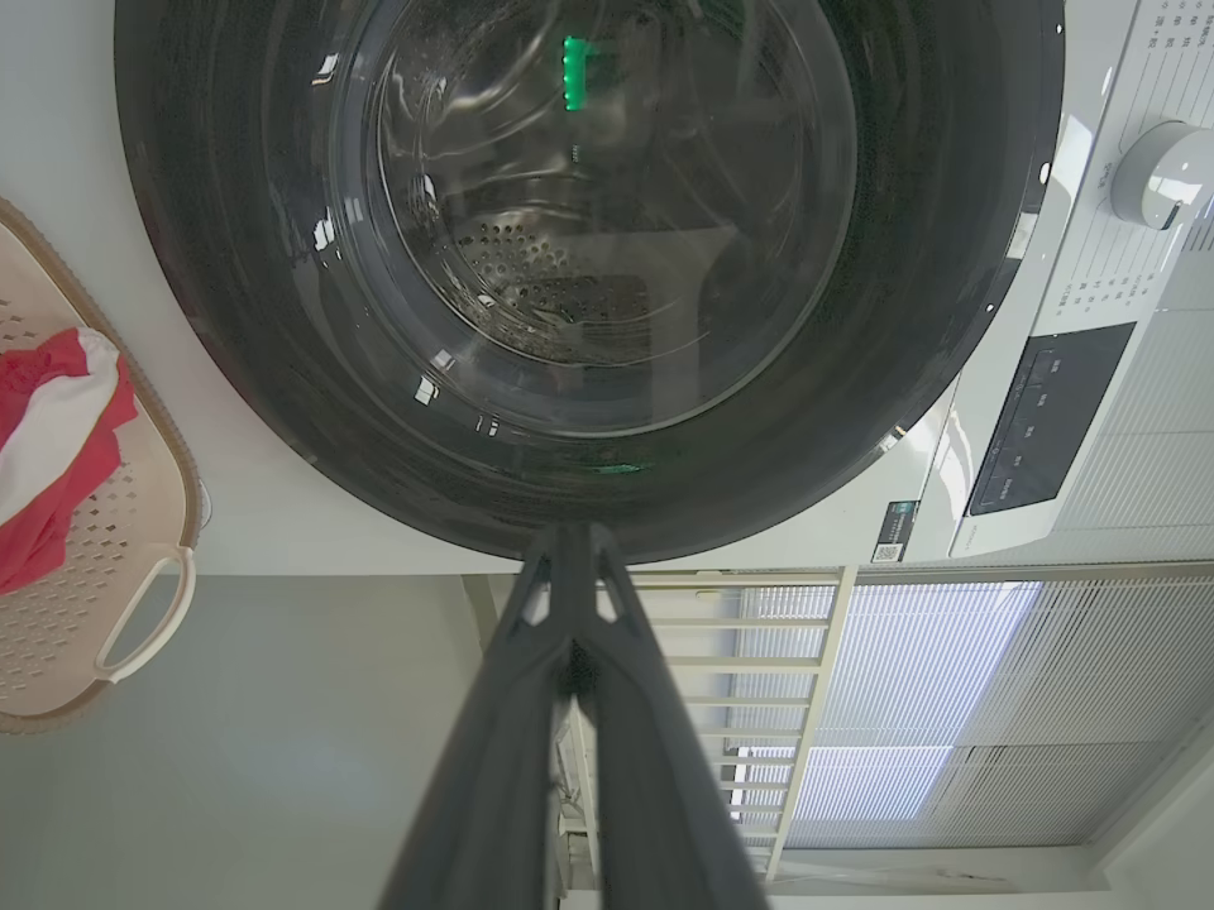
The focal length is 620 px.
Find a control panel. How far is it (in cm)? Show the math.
Position in the image: (1038, 417)
Opposite edges: (1002, 511), (1083, 330)
Apparent size = √((1083 − 1002)² + (511 − 330)²) = 198 px
Real size ≈ 15.6 cm
Depth = focal length × real size / apparent size = 620 × 15.6 / 198 = 48.8 cm
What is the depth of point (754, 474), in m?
0.42
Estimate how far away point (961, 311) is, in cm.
34.7
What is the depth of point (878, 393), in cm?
38.2
